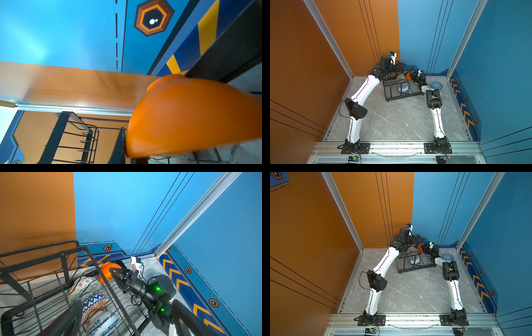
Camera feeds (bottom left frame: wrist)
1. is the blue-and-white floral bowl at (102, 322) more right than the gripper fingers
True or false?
False.
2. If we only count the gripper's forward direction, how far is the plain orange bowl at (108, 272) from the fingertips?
About 24.5 cm.
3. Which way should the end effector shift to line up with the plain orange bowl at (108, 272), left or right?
Left.
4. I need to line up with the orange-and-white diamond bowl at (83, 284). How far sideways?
14.5 cm left.
